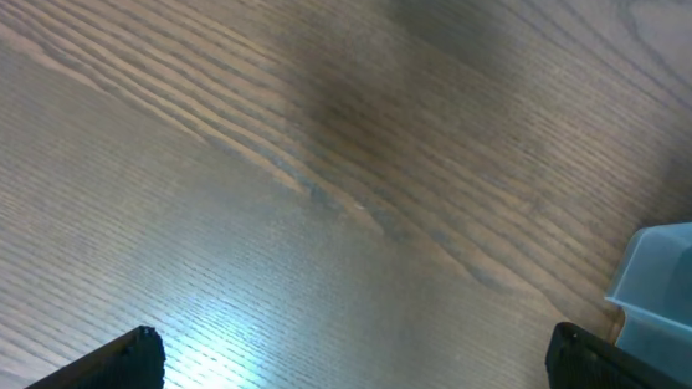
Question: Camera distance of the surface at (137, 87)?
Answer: Approximately 277 mm.

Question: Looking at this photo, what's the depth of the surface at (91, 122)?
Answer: Approximately 272 mm.

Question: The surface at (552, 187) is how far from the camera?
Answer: Approximately 302 mm.

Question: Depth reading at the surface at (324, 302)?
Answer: Approximately 280 mm.

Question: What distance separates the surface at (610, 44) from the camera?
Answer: Approximately 314 mm.

